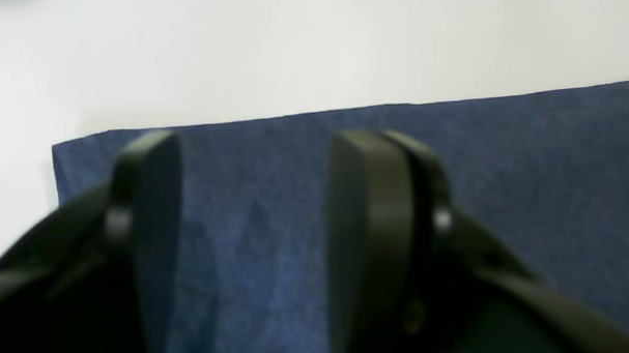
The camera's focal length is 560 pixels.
Q1. What's the camera's distance to the spot at pixel (x=38, y=179)?
(A) 0.292 m (B) 0.198 m (C) 0.432 m
A1. (B) 0.198 m

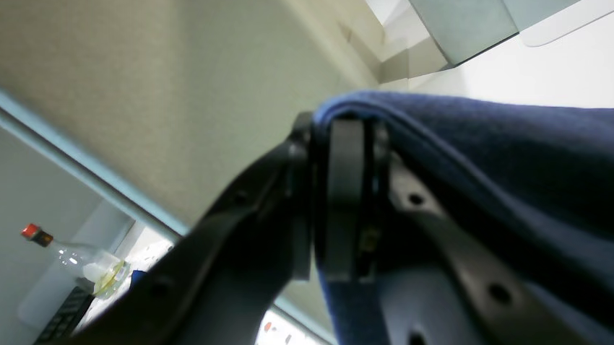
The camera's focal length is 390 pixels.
Q2. What's the camera's distance to the spot at pixel (x=22, y=302)?
(A) 0.594 m (B) 0.990 m
A2. (B) 0.990 m

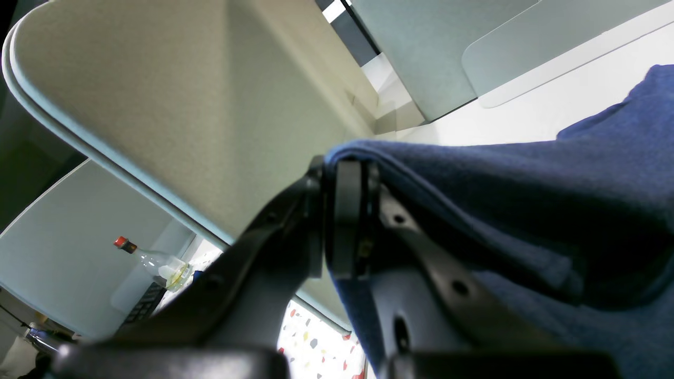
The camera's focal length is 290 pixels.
Q3. What's the camera's distance to the spot at pixel (x=71, y=321)?
(A) 0.850 m (B) 1.658 m
A3. (A) 0.850 m

